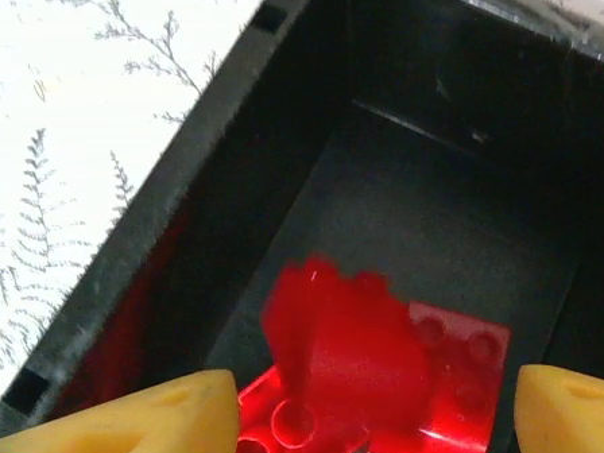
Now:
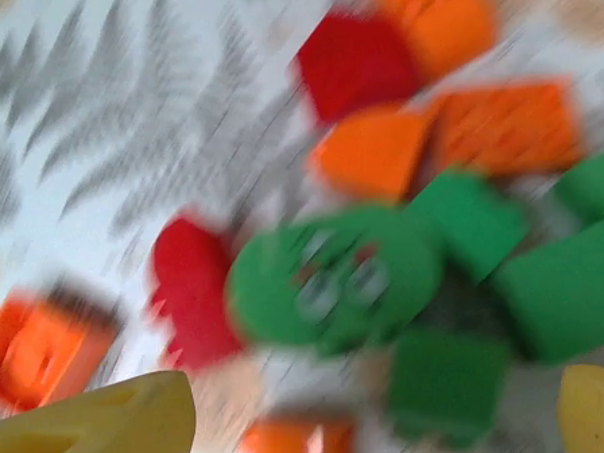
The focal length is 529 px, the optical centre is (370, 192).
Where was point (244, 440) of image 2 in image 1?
out of view
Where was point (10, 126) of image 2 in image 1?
out of view
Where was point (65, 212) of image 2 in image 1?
out of view
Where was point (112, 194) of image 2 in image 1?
out of view
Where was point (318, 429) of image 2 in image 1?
out of view
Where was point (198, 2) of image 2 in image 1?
out of view
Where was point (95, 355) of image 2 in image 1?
out of view
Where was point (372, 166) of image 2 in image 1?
out of view
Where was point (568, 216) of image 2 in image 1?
out of view
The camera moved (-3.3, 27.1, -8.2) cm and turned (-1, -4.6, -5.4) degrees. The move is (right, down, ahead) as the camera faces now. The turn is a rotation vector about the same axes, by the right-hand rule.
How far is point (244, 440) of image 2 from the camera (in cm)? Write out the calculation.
In image 1: out of view, so can't triangulate
Depth ~ 17.3 cm
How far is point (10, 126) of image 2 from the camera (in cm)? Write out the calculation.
In image 1: out of view, so can't triangulate
Depth ~ 20.9 cm
